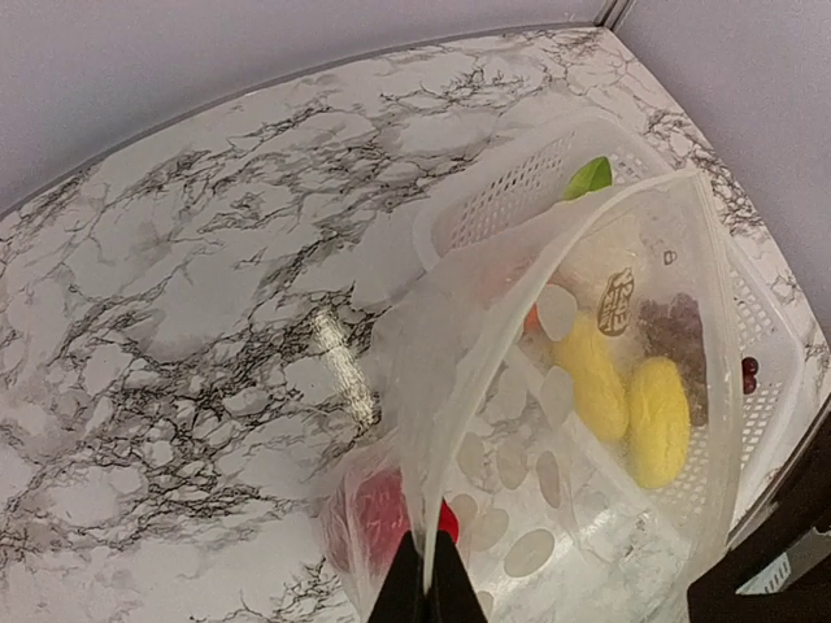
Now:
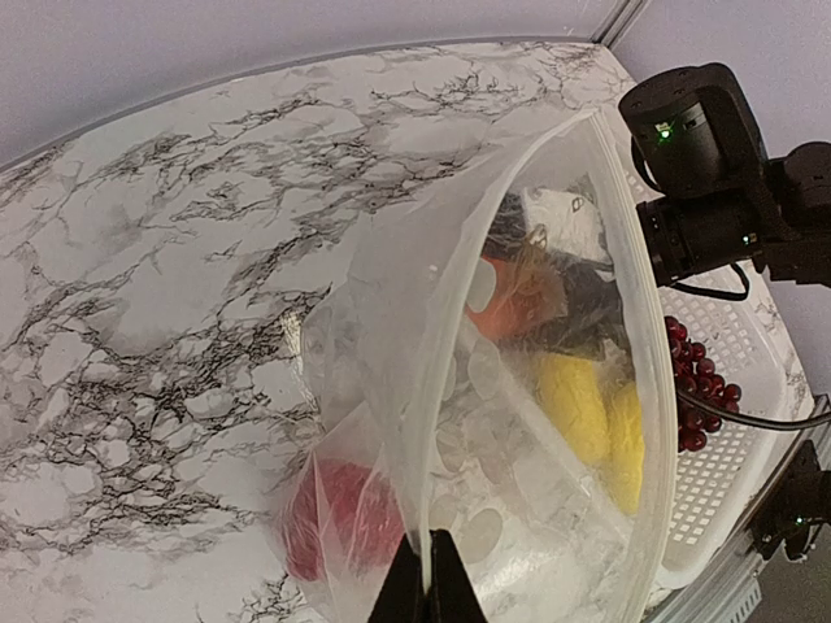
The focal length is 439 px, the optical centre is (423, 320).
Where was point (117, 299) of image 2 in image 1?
[153, 310]
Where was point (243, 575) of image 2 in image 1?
[284, 560]
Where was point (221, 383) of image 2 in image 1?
[256, 382]
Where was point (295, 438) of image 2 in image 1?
[328, 429]
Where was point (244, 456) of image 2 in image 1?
[281, 448]
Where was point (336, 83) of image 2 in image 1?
[346, 89]
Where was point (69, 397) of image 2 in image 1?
[113, 404]
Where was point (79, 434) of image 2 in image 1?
[125, 437]
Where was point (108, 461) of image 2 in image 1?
[153, 461]
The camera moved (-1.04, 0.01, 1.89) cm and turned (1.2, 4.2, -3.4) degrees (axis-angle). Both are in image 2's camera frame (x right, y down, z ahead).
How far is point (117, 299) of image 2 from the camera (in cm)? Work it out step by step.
Same point in image 1: (153, 310)
Lens distortion: too large to triangulate
Depth ≈ 31.1 cm
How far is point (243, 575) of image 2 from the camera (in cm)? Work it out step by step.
Same point in image 1: (284, 560)
Lens distortion: too large to triangulate
Depth ≈ 27.3 cm
